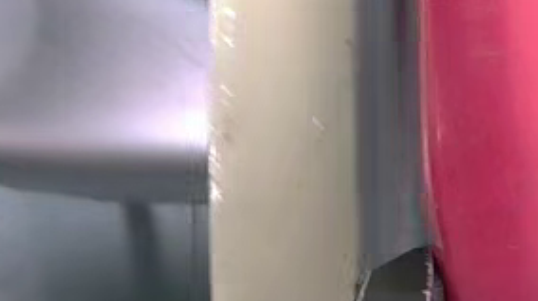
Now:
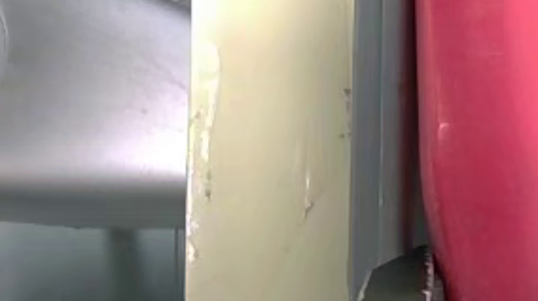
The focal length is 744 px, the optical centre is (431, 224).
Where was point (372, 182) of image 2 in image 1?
[374, 122]
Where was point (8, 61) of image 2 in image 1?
[36, 45]
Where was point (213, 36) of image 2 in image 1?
[229, 4]
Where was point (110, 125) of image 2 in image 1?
[132, 104]
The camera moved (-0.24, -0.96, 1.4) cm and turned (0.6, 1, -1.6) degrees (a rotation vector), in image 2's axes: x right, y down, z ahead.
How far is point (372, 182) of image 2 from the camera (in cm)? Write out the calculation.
Match in image 1: (374, 122)
Lens distortion: small
Corrected for the turn = (374, 122) rotated by (-0.6, -1, 1.6) degrees = (364, 128)
Shift in y = 128 - 182 = -54 px
Pixels from centre = 128 - 224 = -96 px
Depth = (focal length * move down - pixels from centre * move ahead) / shift = (744 * (-0.96) - (-96) * 1.4) / (-54) = (-714.24 - (-134.4)) / (-54) = -579.84 / (-54) = 10.7 cm
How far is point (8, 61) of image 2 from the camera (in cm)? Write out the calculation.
Match in image 1: (36, 45)
Lens distortion: small
Corrected for the turn = (36, 45) rotated by (-0.6, -1, 1.6) degrees = (25, 40)
Shift in y = 40 - 61 = -21 px
Pixels from centre = 40 - 224 = -184 px
Depth = (focal length * move down - pixels from centre * move ahead) / shift = (744 * (-0.96) - (-184) * 1.4) / (-21) = (-714.24 - (-257.6)) / (-21) = -456.64 / (-21) = 21.7 cm
